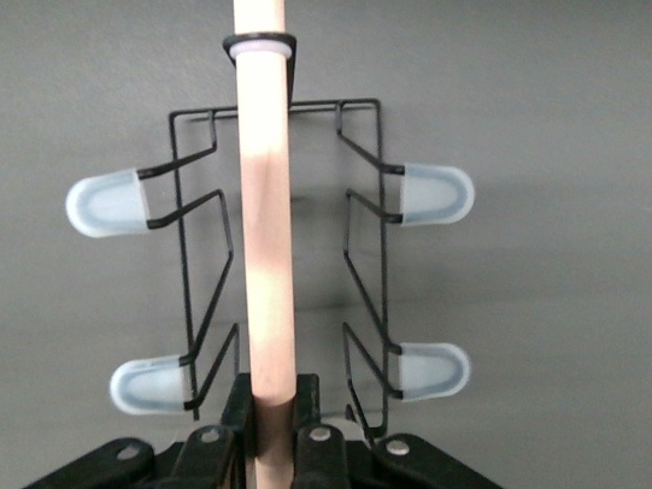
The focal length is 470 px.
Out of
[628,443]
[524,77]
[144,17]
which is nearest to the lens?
[144,17]

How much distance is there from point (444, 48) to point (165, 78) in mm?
184

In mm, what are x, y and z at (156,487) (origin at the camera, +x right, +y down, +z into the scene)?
(-34, 49, 92)

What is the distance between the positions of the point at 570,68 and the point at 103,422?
0.426 m

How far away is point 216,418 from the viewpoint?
14.22 inches

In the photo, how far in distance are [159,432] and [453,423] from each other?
23.3cm

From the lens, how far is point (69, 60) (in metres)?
0.296

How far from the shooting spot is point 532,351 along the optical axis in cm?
36.2

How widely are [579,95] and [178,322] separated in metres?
0.322

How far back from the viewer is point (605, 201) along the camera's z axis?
338mm

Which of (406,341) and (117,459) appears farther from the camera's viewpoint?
(406,341)

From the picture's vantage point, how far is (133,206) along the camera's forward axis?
146mm

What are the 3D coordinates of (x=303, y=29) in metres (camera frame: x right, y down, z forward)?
(-0.015, -0.139, 0.301)

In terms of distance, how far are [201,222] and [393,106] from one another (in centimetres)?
15.3

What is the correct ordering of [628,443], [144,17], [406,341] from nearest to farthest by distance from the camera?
[144,17], [406,341], [628,443]

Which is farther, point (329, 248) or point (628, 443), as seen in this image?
point (628, 443)

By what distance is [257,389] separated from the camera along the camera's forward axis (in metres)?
0.143

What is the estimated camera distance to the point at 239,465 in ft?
0.413

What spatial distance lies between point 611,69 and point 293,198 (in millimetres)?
230

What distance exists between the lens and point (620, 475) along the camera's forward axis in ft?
1.289

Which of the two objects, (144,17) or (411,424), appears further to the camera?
(411,424)

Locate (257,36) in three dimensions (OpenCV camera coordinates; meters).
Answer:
(-0.018, -0.054, 0.121)

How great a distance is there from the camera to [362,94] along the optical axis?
0.312m
